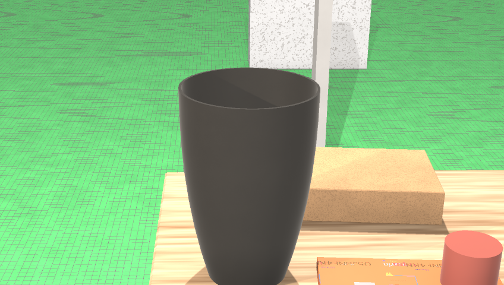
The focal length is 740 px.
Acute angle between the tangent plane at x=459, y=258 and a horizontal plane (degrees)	90
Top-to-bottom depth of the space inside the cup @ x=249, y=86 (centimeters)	13.8
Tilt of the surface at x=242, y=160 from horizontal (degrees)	88
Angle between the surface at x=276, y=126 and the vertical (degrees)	1
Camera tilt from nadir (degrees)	69
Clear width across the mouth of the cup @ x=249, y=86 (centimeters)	9.2
